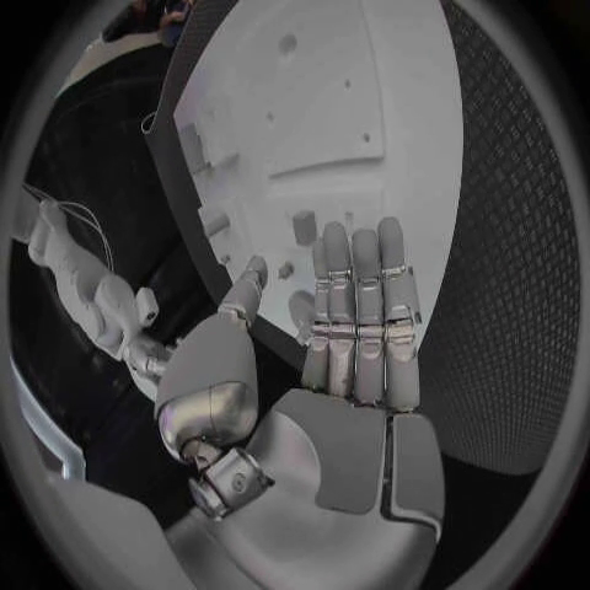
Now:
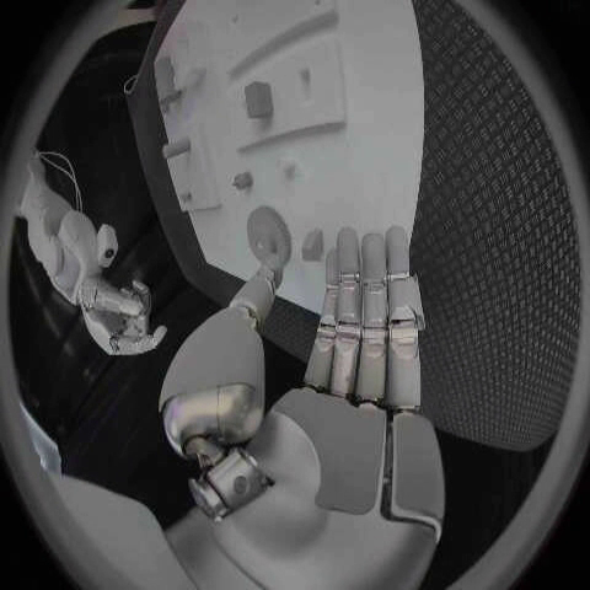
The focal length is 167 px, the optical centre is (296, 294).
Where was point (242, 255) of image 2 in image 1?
[279, 312]
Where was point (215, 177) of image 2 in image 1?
[254, 252]
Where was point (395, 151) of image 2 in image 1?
[415, 285]
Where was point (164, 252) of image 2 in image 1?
[187, 272]
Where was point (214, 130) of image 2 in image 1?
[253, 217]
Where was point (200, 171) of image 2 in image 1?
[240, 245]
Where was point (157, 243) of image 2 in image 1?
[181, 264]
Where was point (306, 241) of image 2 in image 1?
hidden
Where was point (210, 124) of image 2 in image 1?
[248, 209]
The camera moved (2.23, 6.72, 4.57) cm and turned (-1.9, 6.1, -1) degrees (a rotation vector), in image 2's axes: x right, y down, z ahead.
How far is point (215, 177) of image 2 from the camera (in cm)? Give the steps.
In image 1: (254, 252)
Lens distortion: too large to triangulate
Depth ≈ 19.2 cm
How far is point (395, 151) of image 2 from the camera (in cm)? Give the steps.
In image 1: (415, 285)
Lens distortion: too large to triangulate
Depth ≈ 8.4 cm
